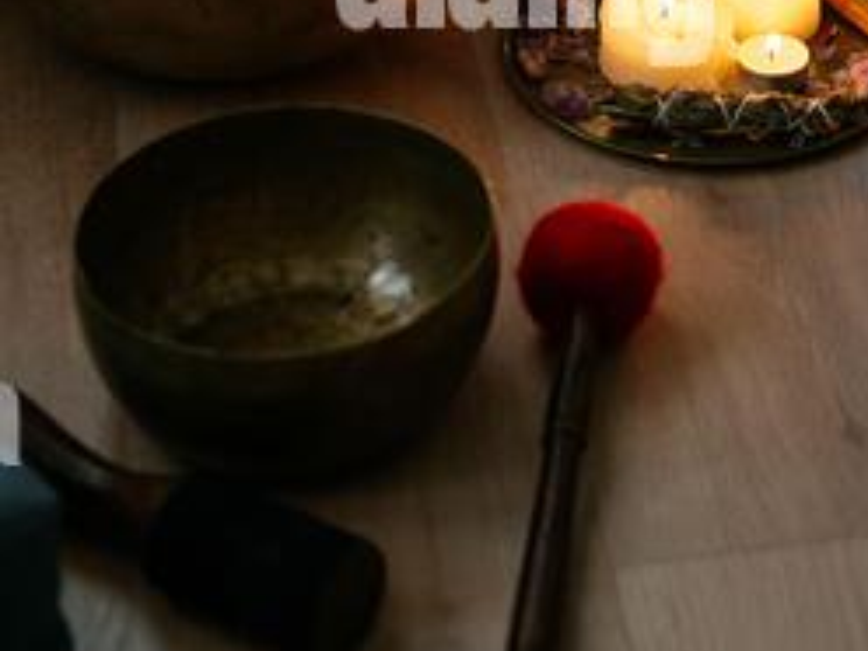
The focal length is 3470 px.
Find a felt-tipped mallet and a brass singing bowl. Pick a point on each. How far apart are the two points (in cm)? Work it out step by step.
Felt-tipped mallet: pixel (582, 316), depth ≈ 148.3 cm
Brass singing bowl: pixel (288, 288), depth ≈ 149.6 cm
Difference in the image plane ≈ 12.7 cm
Depth difference = 149.6 - 148.3 = 1.3 cm
Distance = sqrt(difference in the image plane^2 + depth difference^2) = sqrt(12.7^2 + 1.3^2) = 12.8 cm
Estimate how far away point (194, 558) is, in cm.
137.3
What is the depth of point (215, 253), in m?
1.502
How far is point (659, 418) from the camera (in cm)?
147.7
